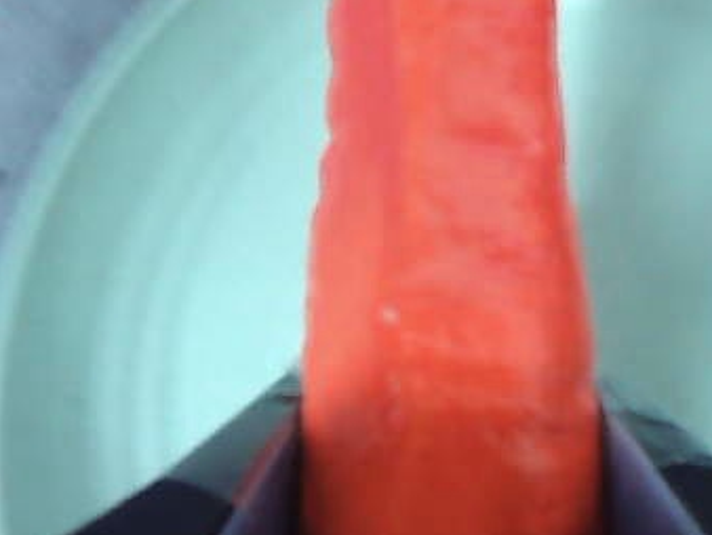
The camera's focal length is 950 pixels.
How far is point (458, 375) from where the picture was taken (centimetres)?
Point (458, 375) is at a depth of 10.0 centimetres.

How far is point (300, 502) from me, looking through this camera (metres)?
Relative to the camera, point (300, 502) sits at a depth of 0.114 metres.

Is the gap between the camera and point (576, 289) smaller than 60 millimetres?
Nope.

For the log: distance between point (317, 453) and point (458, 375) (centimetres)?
From point (317, 453) to point (458, 375) it is 2.0 centimetres.

